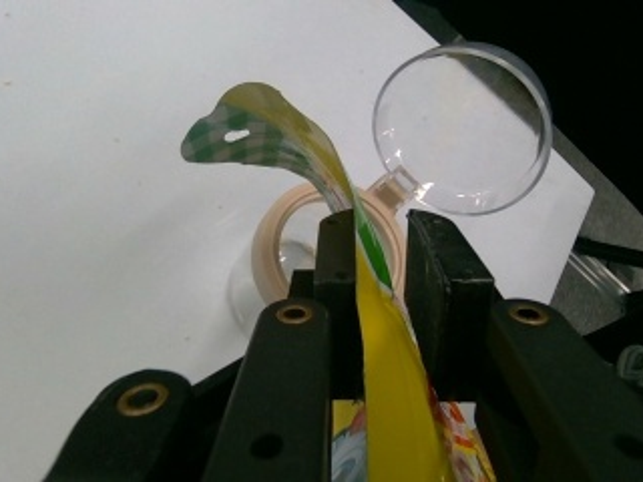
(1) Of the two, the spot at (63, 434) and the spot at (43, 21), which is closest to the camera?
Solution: the spot at (63, 434)
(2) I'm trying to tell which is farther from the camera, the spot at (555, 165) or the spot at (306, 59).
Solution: the spot at (555, 165)
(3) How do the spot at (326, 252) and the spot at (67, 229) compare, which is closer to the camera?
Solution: the spot at (326, 252)
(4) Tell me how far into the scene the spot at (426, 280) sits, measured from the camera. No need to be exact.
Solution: 9 centimeters
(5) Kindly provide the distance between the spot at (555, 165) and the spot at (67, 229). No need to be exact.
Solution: 43 centimeters
